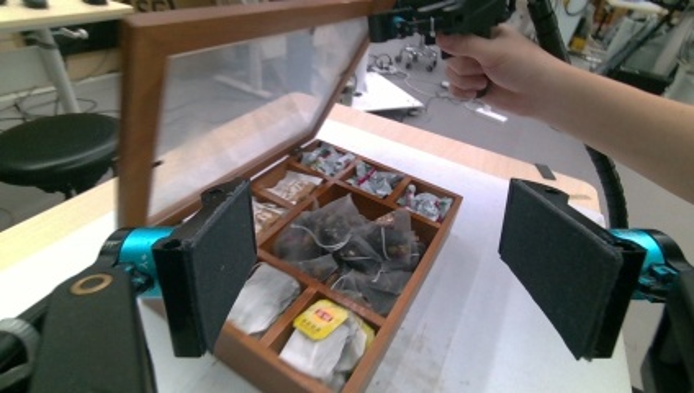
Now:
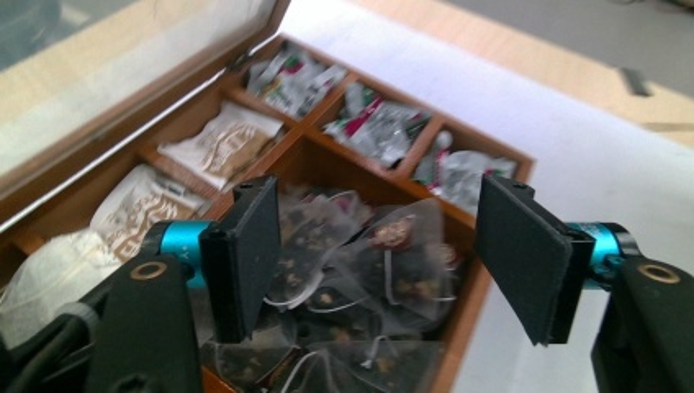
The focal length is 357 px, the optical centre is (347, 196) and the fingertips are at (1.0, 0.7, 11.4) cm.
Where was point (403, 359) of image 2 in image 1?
[392, 280]
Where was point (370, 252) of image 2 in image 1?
[374, 230]
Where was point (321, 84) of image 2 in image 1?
[342, 162]
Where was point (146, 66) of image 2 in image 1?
[252, 149]
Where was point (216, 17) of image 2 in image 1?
[284, 128]
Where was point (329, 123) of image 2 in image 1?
[348, 179]
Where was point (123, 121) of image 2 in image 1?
[240, 176]
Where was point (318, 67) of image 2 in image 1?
[339, 154]
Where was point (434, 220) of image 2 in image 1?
[406, 218]
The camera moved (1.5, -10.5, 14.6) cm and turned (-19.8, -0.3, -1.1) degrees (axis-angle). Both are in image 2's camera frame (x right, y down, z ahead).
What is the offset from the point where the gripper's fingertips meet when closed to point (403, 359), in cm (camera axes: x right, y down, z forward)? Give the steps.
Same point in image 1: (392, 280)
Lens distortion: small
Corrected for the turn = (392, 280) rotated by (19.8, 0.3, 1.1) degrees = (393, 156)
Parallax in y = 156 - 359 = -203 px
Pixels from centre = 156 - 196 = -40 px
Depth = (focal length · move down - pixels from centre · move ahead) / parallax = (357 · (-10.5) - (-40) · 14.6) / (-203) = (-3748.5 - (-584)) / (-203) = -3164.5 / (-203) = 15.6 cm
Right of the camera = (x - centre x) · depth / focal length = (403 - 347) · 15.6 / 357 = 2.4 cm
Down from the camera = (y - centre y) · depth / focal length = (359 - 196) · 15.6 / 357 = 7.1 cm
From the fingertips = (right, down, depth) - fingertips = (2.4, 7.1, 15.6) - (1.0, 0.7, 11.4) = (1.4, 6.4, 4.2) cm
Between the fingers? no
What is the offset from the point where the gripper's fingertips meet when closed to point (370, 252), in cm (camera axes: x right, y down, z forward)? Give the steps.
Same point in image 1: (374, 230)
Lens distortion: small
Corrected for the turn = (374, 230) rotated by (19.8, 0.3, 1.1) degrees = (377, 105)
Parallax in y = 105 - 252 = -147 px
Pixels from centre = 105 - 196 = -91 px
Depth = (focal length · move down - pixels from centre · move ahead) / parallax = (357 · (-10.5) - (-91) · 14.6) / (-147) = (-3748.5 - (-1328.6)) / (-147) = -2419.9 / (-147) = 16.5 cm
Right of the camera = (x - centre x) · depth / focal length = (370 - 347) · 16.5 / 357 = 1.1 cm
Down from the camera = (y - centre y) · depth / focal length = (252 - 196) · 16.5 / 357 = 2.6 cm
From the fingertips = (right, down, depth) - fingertips = (1.1, 2.6, 16.5) - (1.0, 0.7, 11.4) = (0.1, 1.9, 5.1) cm
Between the fingers? no
